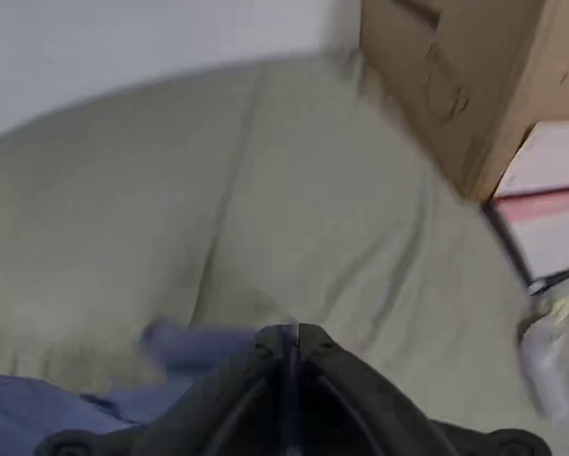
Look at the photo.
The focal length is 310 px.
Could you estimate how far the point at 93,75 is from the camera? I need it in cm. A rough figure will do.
about 72 cm

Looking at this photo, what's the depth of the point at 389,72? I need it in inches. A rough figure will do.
about 24 in

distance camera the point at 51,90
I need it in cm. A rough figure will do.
about 72 cm

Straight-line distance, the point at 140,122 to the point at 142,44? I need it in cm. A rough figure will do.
about 25 cm

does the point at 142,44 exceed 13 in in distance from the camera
yes

